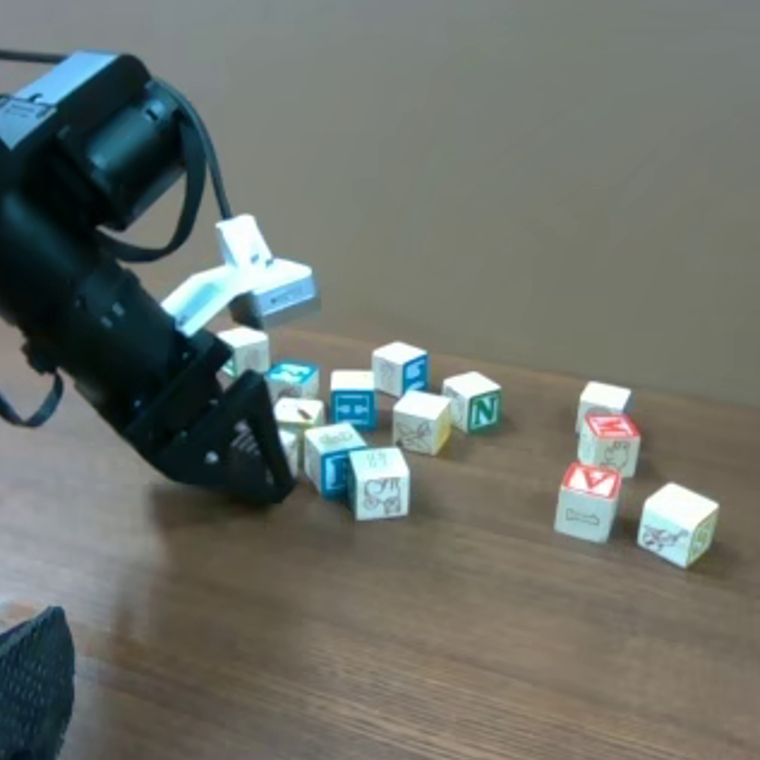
The cream cube at x=677, y=531 is the destination. Which way should the blue-marked cube at x=399, y=363 be pushed: left or right?
right

From this view, does the cream cube at x=677, y=531 appear wider than 5 centimeters?
No

Within the camera frame, is the cream cube at x=677, y=531 situated up or down from the blue-marked cube at x=399, y=363?
down

